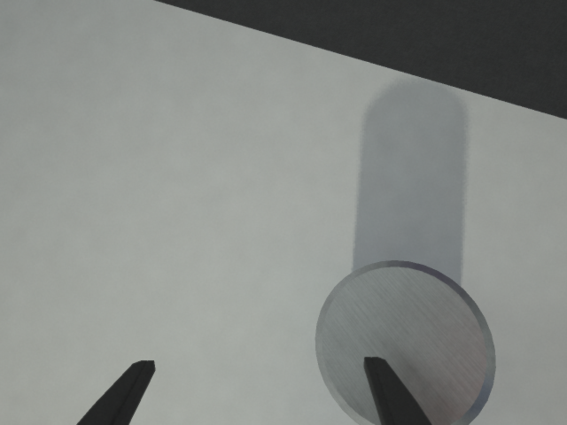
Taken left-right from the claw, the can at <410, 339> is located 62 mm to the right.
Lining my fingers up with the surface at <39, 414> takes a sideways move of 212 mm to the left.
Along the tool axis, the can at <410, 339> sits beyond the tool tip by 27 mm.
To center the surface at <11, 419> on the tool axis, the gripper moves 244 mm to the left and 193 mm down.
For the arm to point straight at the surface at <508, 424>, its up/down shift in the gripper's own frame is 103 mm down.
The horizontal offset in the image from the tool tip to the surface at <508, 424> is 145 mm to the right.
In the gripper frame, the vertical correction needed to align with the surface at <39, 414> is 183 mm down.
